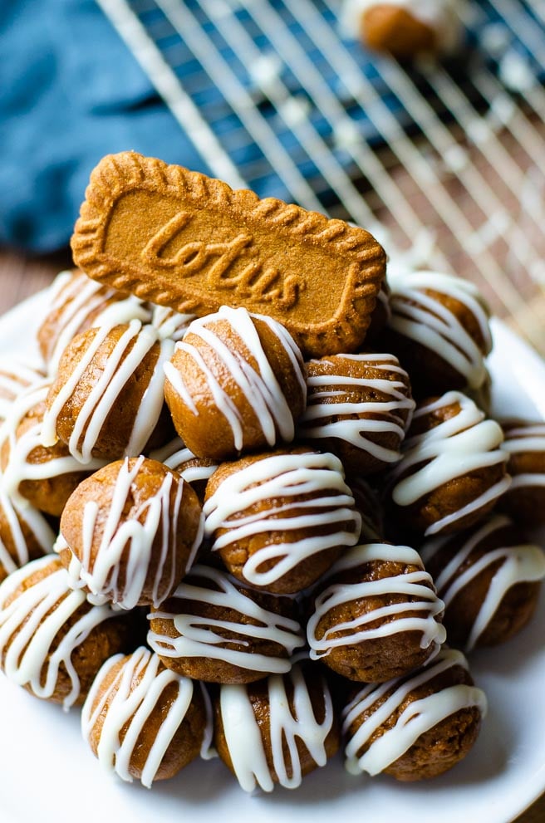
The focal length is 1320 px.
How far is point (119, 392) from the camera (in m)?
0.26
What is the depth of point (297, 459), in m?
0.26
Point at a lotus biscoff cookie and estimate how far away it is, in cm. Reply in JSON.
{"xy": [226, 252], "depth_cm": 27.7}
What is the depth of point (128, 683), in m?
0.27
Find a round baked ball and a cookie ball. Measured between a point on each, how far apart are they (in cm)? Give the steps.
Round baked ball: pixel (281, 518), depth ≈ 25.1 cm
Cookie ball: pixel (234, 384), depth ≈ 25.4 cm
Offset in the image plane ≈ 2.7 cm
Depth offset = 25.4 − 25.1 = 0.3 cm
Total distance = √(offset in the image plane² + depth offset²) = √(2.7² + 0.3²) = 2.7 cm
